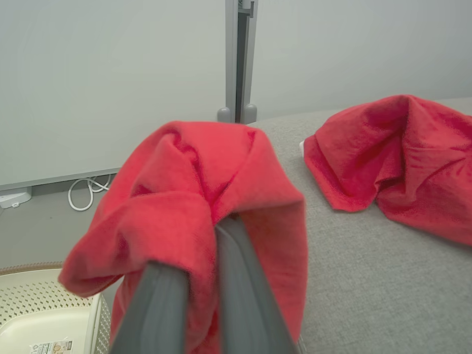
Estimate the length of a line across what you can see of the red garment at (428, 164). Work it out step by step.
Physical size ≈ 10.8 cm
Edges: (411, 226), (446, 107)
Apparent size = √((446 - 411)² + (226 - 107)²) = 124 px
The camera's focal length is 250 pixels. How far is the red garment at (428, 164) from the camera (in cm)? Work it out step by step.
Depth = focal length · physical size / apparent size = 250 · 10.8 / 124 = 21.8 cm
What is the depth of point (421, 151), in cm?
19.9
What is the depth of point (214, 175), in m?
0.072
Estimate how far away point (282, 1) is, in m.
0.563
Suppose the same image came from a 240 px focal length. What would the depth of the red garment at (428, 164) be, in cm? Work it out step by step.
Depth = focal length · physical size / apparent size = 240 · 10.8 / 124 = 20.9 cm
